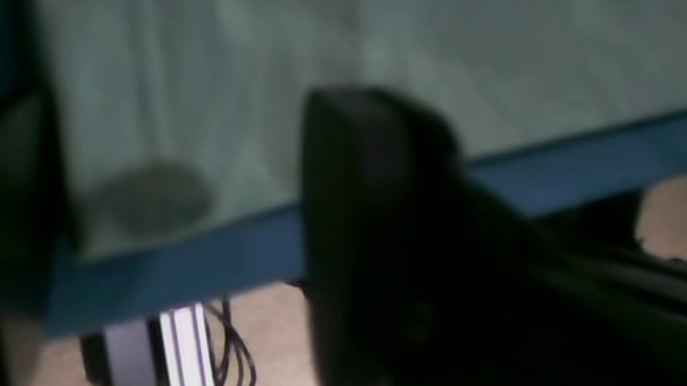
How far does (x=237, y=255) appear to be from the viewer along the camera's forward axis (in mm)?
127

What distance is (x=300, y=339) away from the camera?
1065mm

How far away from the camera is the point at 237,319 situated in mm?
996

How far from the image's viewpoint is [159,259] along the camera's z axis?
0.388 ft

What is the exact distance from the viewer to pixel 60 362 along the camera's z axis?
2.805 ft
